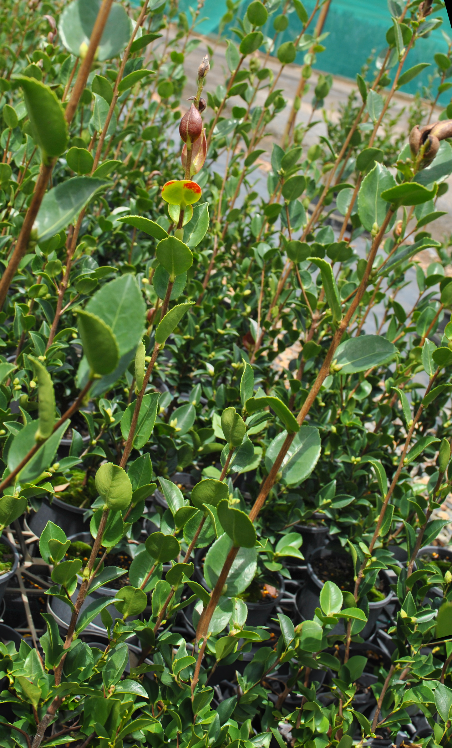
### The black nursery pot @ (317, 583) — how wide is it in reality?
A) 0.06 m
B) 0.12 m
B)

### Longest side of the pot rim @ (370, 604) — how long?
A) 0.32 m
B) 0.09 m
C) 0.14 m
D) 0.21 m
C)

